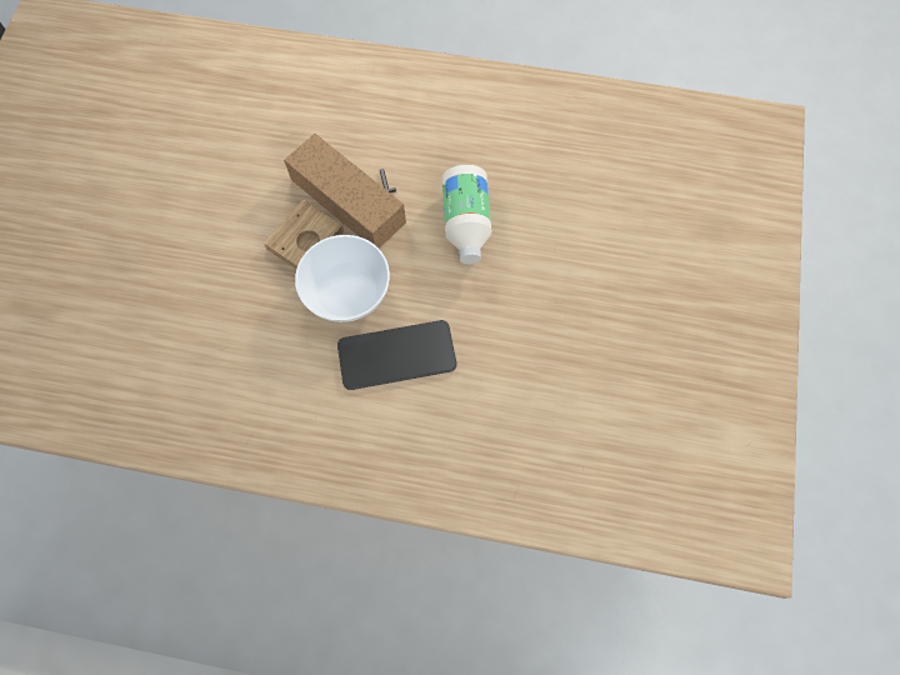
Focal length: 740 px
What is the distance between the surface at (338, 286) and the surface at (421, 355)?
Approximately 163 millimeters

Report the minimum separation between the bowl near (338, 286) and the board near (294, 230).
Approximately 11 millimeters

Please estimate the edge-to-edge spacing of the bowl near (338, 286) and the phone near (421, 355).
Approximately 23 millimeters

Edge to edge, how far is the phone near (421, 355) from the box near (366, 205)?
Approximately 130 millimeters

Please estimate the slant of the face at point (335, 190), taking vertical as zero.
Approximately 89 deg

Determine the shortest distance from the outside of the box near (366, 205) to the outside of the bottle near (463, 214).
Approximately 57 millimeters

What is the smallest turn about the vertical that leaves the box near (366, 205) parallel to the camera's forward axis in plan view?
Approximately 47 deg

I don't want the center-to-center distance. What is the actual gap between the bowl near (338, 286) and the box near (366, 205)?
Approximately 12 millimeters

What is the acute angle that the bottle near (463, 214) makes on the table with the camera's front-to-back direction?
Approximately 2 deg

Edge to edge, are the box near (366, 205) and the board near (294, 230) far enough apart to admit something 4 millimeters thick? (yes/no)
Yes

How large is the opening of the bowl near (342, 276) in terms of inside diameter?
Approximately 127 millimeters

